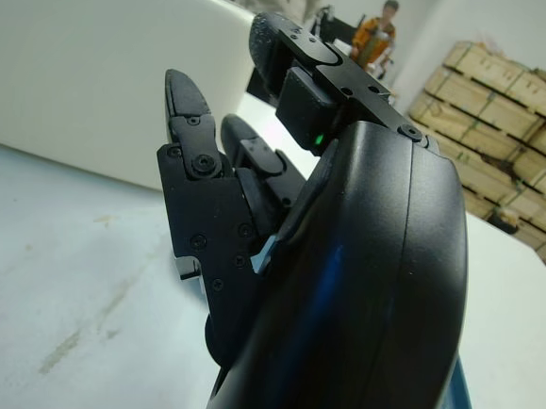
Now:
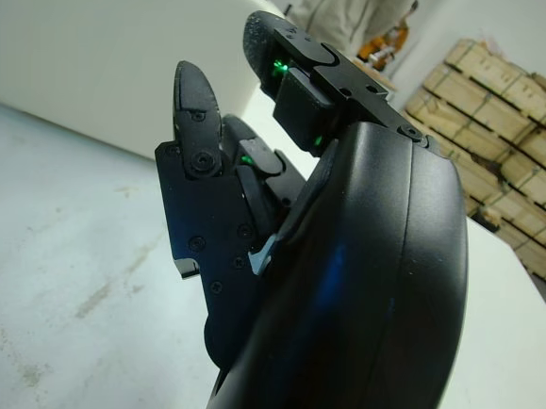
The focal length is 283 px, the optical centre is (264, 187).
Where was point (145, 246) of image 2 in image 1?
[125, 281]
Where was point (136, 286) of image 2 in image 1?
[111, 331]
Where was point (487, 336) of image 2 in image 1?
[518, 356]
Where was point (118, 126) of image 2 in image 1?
[97, 152]
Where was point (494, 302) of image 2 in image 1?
[523, 315]
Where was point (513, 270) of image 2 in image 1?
[539, 276]
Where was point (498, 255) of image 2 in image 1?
[521, 261]
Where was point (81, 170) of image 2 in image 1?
[57, 201]
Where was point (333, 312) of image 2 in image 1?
on the gripper
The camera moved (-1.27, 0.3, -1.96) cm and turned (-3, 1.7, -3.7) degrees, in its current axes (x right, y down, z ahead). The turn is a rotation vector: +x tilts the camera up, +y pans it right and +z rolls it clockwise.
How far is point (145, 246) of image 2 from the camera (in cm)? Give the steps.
In image 1: (125, 281)
Lens distortion: small
Corrected for the turn = (125, 281) rotated by (3, -1.7, 3.7) degrees = (111, 257)
Parallax in x = 111 - 145 = -34 px
Pixels from centre = 111 - 264 = -153 px
Depth = (focal length × move right - pixels from centre × move ahead) / parallax = (283 × (-1.27) - (-153) × (-1.96)) / (-34) = (-359.41 - 299.88) / (-34) = -659.29 / (-34) = 19.4 cm
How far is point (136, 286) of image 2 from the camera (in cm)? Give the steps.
In image 1: (111, 331)
Lens distortion: small
Corrected for the turn = (111, 331) rotated by (3, -1.7, 3.7) degrees = (95, 305)
Parallax in x = 95 - 136 = -41 px
Pixels from centre = 95 - 264 = -169 px
Depth = (focal length × move right - pixels from centre × move ahead) / parallax = (283 × (-1.27) - (-169) × (-1.96)) / (-41) = (-359.41 - 331.24) / (-41) = -690.65 / (-41) = 16.8 cm
